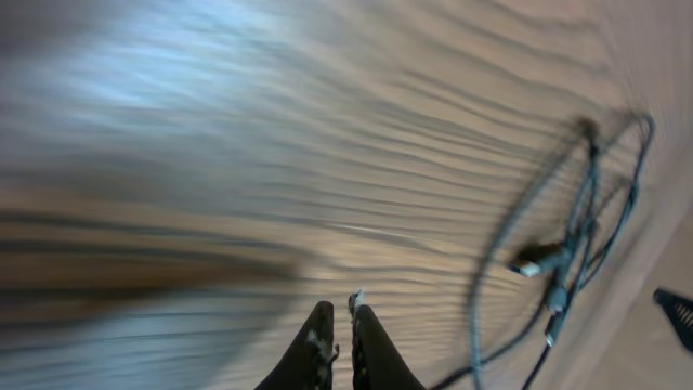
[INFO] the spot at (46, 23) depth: 51 millimetres
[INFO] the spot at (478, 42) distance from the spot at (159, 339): 124 millimetres
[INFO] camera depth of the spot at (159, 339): 83 millimetres
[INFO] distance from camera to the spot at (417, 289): 150 millimetres
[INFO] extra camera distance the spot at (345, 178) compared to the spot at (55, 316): 33 millimetres
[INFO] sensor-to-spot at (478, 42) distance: 113 millimetres
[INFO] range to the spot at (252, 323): 99 millimetres
